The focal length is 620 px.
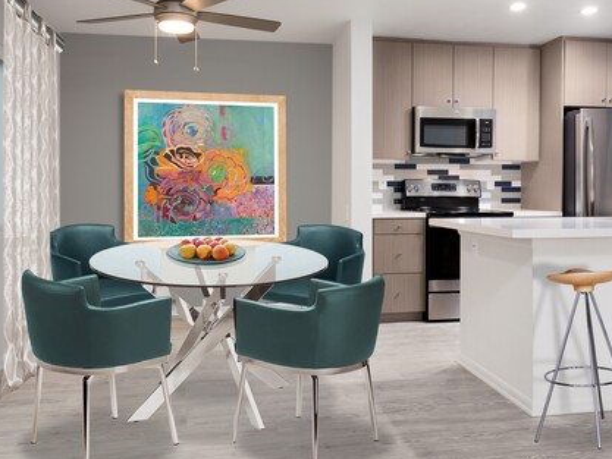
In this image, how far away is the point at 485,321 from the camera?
3.60 metres

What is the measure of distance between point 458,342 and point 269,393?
1.74m

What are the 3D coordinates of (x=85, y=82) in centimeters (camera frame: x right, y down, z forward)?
(-188, -126, 527)

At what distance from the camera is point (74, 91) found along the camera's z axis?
207 inches

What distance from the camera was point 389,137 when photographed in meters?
5.40

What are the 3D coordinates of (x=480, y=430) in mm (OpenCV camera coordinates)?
(817, 937, 2893)

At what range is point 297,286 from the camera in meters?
3.95

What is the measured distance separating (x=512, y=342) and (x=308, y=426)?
3.83 feet

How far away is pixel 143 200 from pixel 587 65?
13.4ft

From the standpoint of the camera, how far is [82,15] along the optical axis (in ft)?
15.5

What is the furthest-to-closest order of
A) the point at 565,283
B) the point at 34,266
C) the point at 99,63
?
the point at 99,63 → the point at 34,266 → the point at 565,283

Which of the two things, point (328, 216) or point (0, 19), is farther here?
point (328, 216)

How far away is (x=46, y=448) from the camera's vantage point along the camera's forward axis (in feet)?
9.12

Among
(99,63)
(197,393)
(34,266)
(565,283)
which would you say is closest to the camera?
(565,283)

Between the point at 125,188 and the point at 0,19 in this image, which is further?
the point at 125,188

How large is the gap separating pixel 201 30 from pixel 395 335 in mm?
2954

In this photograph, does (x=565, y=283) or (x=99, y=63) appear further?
(x=99, y=63)

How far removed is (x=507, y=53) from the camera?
554cm

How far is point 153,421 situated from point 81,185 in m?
2.87

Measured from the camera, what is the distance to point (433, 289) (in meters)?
5.25

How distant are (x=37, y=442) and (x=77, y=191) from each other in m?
2.90

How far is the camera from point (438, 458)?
8.55ft

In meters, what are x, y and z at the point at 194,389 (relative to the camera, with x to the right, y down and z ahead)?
(-0.63, 0.91, 3.57)
